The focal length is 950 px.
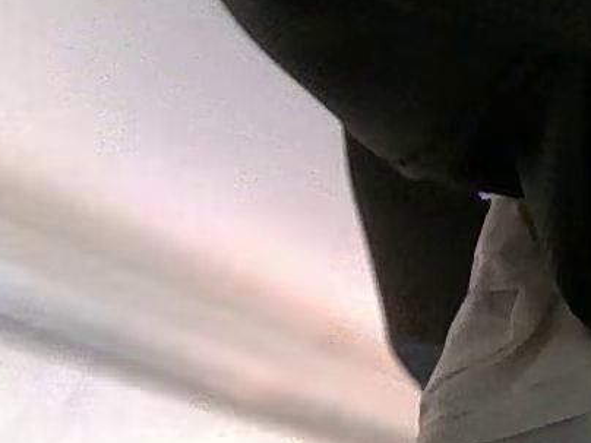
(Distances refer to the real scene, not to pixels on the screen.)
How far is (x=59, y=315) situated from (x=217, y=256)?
4.2cm

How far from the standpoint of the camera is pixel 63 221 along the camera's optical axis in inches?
10.19

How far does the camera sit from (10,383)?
0.264 metres

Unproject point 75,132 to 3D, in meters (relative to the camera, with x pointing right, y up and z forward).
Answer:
(-0.053, 0.022, 0.253)

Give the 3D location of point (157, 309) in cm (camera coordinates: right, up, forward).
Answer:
(-3.6, -2.3, 27.5)

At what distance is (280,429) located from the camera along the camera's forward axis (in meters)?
0.299

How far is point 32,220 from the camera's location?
0.839 feet

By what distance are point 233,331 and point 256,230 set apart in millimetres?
30

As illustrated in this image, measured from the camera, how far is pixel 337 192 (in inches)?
11.27

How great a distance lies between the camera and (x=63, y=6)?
0.802 feet

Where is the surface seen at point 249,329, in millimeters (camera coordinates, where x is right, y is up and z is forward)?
(-12, -31, 287)

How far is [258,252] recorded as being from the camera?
0.927 feet

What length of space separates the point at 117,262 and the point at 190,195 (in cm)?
2.5

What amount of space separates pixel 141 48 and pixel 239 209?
0.052 metres

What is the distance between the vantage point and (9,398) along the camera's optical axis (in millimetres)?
264

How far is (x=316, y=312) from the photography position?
0.295 metres
